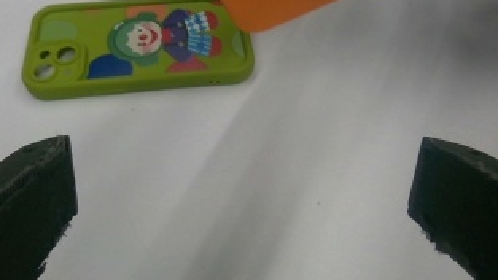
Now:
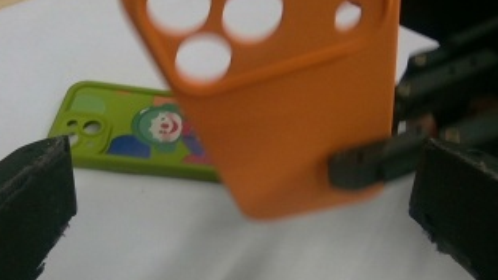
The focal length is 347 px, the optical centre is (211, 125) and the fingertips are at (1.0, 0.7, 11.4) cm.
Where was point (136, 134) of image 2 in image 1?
[114, 52]
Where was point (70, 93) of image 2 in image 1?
[36, 21]
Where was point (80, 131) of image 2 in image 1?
[55, 61]
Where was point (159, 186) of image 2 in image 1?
[150, 102]
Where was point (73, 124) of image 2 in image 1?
[47, 56]
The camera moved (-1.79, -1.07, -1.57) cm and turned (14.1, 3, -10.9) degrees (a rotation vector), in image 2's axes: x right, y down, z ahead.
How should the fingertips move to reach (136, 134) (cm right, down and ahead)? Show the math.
Same point in image 1: (114, 52)
Lens distortion: small
With the camera's turn undone = (114, 52) rotated by (-14.1, -3, 10.9) degrees = (104, 119)
Disparity in x = 104 - 136 = -32 px
Pixels from centre = 104 - 211 = -107 px
Depth = (focal length * move right - pixels from centre * move ahead) / disparity = (347 * (-1.79) - (-107) * (-1.57)) / (-32) = (-621.13 - 167.99) / (-32) = -789.12 / (-32) = 24.7 cm
Right of the camera = (x - centre x) * depth / focal length = (136 - 211) * 24.7 / 347 = -5.3 cm
Down from the camera = (y - centre y) * depth / focal length = (134 - 125) * 24.7 / 347 = 0.6 cm
From the fingertips = (right, down, depth) - fingertips = (-5.3, 0.6, 24.7) - (1.0, 0.7, 11.4) = (-6.3, -0.1, 13.3) cm
Between the fingers? no
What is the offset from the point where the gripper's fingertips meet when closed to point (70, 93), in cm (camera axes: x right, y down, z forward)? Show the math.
Same point in image 1: (36, 21)
Lens distortion: small
With the camera's turn undone = (36, 21) rotated by (-14.1, -3, 10.9) degrees = (37, 76)
Disparity in x = 37 - 70 = -33 px
Pixels from centre = 37 - 211 = -174 px
Depth = (focal length * move right - pixels from centre * move ahead) / disparity = (347 * (-1.79) - (-174) * (-1.57)) / (-33) = (-621.13 - 273.18) / (-33) = -894.31 / (-33) = 27.1 cm
Right of the camera = (x - centre x) * depth / focal length = (70 - 211) * 27.1 / 347 = -11.0 cm
Down from the camera = (y - centre y) * depth / focal length = (93 - 125) * 27.1 / 347 = -2.5 cm
From the fingertips = (right, down, depth) - fingertips = (-11.0, -2.5, 27.1) - (1.0, 0.7, 11.4) = (-12.0, -3.2, 15.7) cm
Between the fingers? no
